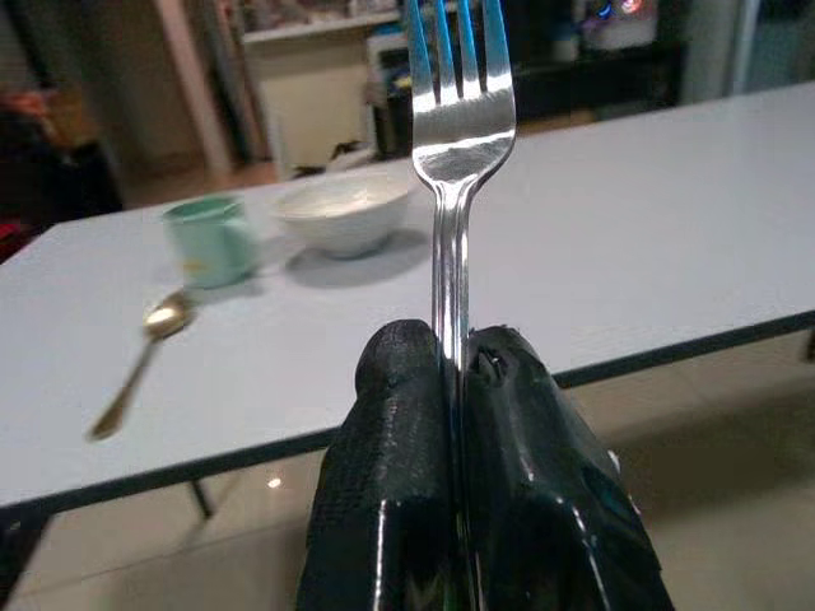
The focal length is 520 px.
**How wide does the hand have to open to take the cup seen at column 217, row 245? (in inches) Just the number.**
2.8

